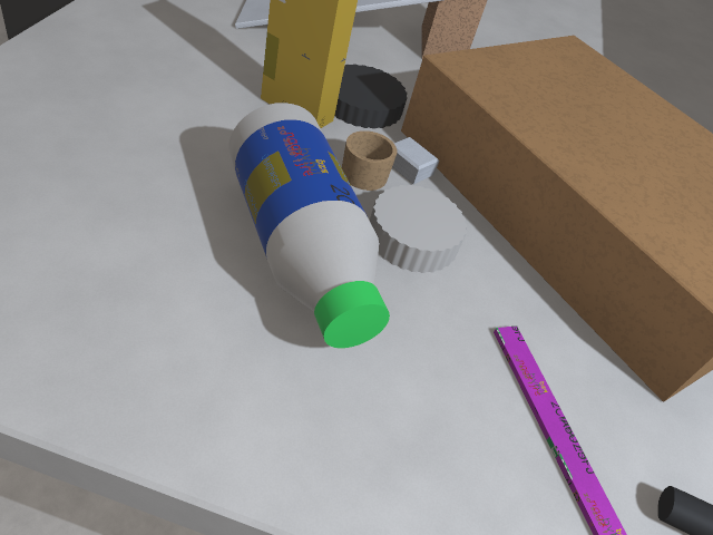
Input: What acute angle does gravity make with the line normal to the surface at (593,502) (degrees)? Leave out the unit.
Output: 0
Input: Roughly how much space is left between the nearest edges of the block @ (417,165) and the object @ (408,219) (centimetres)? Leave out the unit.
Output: 2.1
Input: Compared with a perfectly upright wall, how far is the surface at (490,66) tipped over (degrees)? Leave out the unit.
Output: 90
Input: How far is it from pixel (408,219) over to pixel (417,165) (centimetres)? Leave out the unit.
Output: 5.4
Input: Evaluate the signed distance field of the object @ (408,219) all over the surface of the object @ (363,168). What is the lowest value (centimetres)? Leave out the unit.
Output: 1.6
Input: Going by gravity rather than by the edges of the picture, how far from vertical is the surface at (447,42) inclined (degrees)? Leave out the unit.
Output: 0
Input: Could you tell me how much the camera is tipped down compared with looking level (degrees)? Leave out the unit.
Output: 46
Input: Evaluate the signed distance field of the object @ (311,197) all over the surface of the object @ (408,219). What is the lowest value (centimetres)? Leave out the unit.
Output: 1.5
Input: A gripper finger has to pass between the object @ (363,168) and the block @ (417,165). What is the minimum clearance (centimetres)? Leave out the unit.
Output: 0.6
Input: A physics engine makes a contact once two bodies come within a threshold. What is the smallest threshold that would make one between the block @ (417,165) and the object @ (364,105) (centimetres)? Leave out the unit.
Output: 2.8
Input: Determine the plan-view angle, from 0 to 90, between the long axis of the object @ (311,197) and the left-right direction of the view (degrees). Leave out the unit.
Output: 69
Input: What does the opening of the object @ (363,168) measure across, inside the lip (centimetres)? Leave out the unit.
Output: 2.5
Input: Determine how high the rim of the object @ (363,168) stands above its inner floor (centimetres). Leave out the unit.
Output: 1.6
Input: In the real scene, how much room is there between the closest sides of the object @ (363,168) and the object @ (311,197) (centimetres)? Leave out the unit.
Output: 1.8
